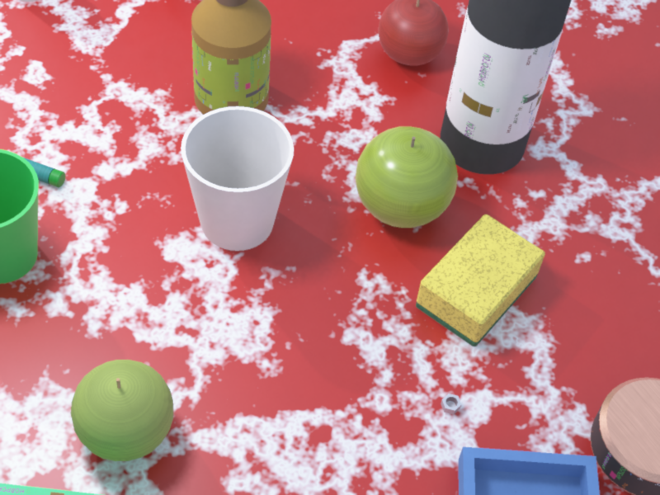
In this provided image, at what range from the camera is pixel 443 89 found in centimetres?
107.6

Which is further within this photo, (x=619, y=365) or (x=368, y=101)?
(x=368, y=101)

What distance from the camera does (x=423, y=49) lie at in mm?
1054

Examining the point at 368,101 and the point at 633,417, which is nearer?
the point at 633,417

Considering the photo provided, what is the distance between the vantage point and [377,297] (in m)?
0.937

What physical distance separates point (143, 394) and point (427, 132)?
1.047 ft

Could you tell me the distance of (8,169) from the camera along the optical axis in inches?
35.43

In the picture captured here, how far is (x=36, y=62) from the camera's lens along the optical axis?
106.1 centimetres

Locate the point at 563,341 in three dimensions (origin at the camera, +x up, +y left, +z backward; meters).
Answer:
(-0.074, -0.183, -0.924)

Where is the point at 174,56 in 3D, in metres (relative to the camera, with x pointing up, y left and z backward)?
(0.175, 0.142, -1.077)

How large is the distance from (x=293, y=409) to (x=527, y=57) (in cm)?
32.3

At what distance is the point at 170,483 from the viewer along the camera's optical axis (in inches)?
32.76

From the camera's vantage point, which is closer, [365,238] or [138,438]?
[138,438]

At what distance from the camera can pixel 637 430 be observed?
843 mm

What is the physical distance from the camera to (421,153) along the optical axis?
92.8cm

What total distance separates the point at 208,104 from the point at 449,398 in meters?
0.336

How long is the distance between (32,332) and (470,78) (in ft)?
1.299
